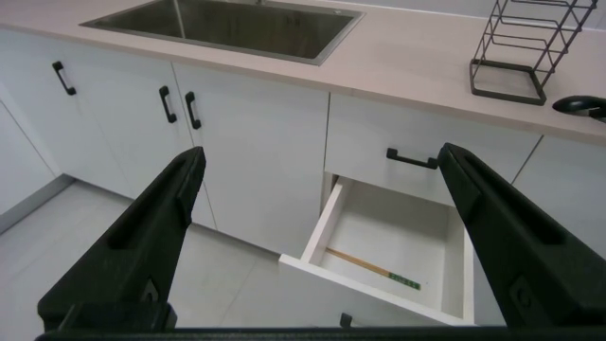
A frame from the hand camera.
Prompt: Is the camera closer to the spot at pixel x=81, y=228 than to the spot at pixel x=87, y=73?
Response: nope

Prompt: Is the camera closer to the spot at pixel x=367, y=129 than to the spot at pixel x=542, y=260?
Response: nope

Prompt: Is the camera closer to the spot at pixel x=579, y=153 than to the spot at pixel x=252, y=237?
Response: yep

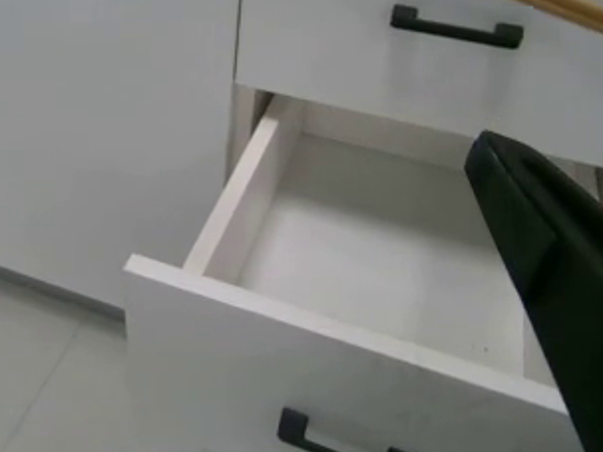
Prompt: Is the camera closer to the spot at pixel x=273, y=112 than to the spot at pixel x=480, y=449?
Response: nope

Prompt: Is the camera closer to the spot at pixel x=516, y=417 than to the spot at pixel x=188, y=32?
Response: yep

Prompt: Is the camera closer to the spot at pixel x=162, y=391 than to the spot at pixel x=301, y=90?
Response: yep

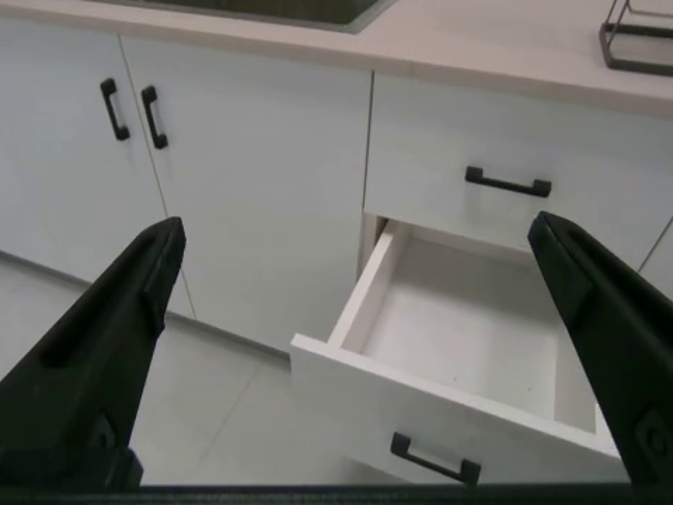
Prompt: Is the camera closer to the spot at pixel x=658, y=135 than to the spot at pixel x=630, y=408?
Response: nope

Prompt: Is the camera closer to the spot at pixel x=163, y=251 than to the spot at pixel x=519, y=303?
Response: yep

Prompt: Is the camera closer to the spot at pixel x=159, y=268 than to the spot at pixel x=311, y=76?
Response: yep

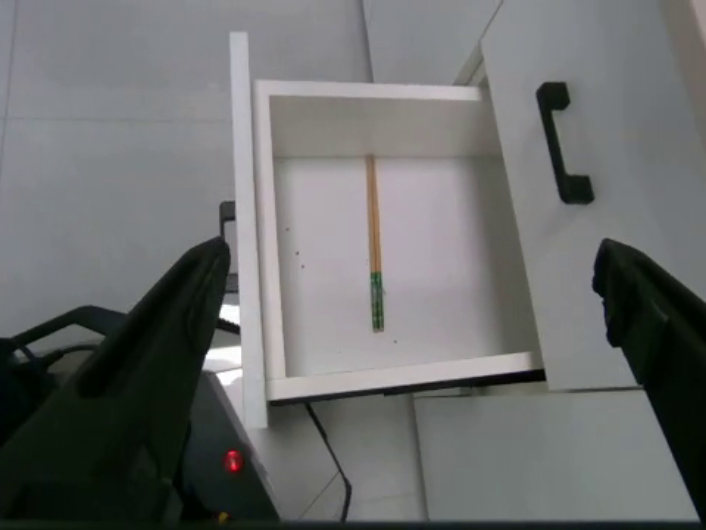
Prompt: Is the camera closer to the spot at pixel x=386, y=40 than to the spot at pixel x=571, y=430?
Response: nope

Prompt: Is the camera closer to the spot at pixel x=24, y=43 than to the spot at pixel x=581, y=43?
Response: nope

